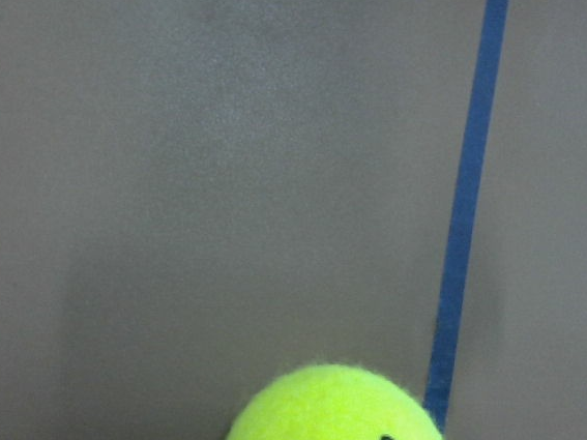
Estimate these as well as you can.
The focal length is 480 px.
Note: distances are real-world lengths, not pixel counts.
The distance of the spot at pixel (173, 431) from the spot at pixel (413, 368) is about 9 cm.
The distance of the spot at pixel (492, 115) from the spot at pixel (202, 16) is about 12 cm.
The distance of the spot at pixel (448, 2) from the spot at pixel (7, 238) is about 19 cm.
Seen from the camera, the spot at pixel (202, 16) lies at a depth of 18 cm.
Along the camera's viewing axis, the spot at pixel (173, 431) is 16 cm out.
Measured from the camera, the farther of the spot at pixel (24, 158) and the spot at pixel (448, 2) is the spot at pixel (448, 2).
